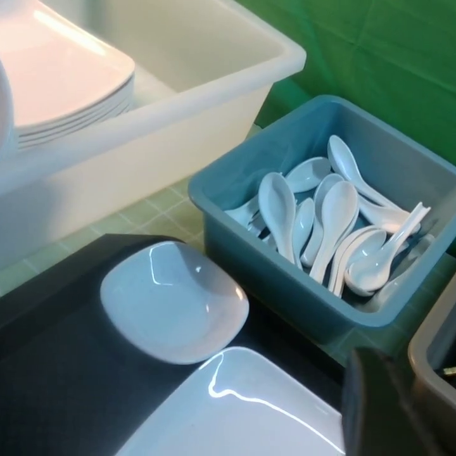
width of the teal rectangular plastic tub @ (x=403, y=170): 216 millimetres
depth of the plate @ (x=240, y=410): 474 millimetres
the teal rectangular plastic tub @ (x=403, y=170) vs the tray @ (x=40, y=387) nearer: the tray
